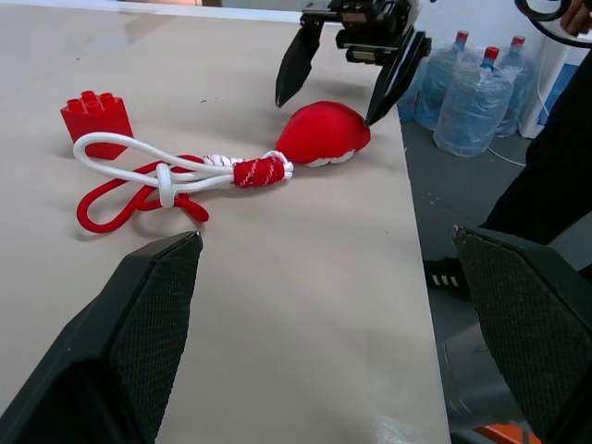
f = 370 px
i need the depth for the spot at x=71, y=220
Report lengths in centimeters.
21.8
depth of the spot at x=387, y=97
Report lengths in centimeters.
24.5
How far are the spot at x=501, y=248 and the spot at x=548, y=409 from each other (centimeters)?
3.2
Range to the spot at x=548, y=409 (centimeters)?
6.5
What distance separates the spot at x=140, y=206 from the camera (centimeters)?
21.1
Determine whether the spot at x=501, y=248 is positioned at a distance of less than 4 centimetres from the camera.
No
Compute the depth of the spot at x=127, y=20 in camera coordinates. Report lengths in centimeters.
59.0
